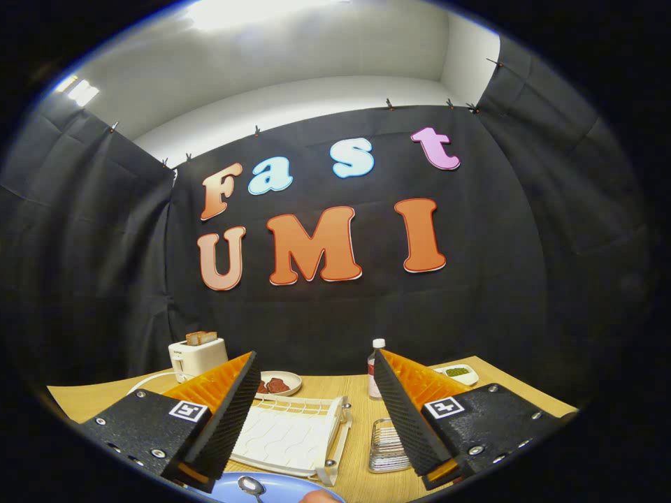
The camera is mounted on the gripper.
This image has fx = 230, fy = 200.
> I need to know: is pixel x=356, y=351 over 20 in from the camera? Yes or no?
yes
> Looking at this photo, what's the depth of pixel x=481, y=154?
Looks like 74.5 cm.
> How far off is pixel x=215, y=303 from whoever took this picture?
Pixel x=215, y=303 sits about 83.5 cm away.
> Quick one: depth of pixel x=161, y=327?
Its depth is about 80.3 cm.
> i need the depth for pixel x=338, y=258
76.8 cm, roughly.
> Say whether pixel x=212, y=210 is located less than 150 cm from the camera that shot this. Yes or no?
yes
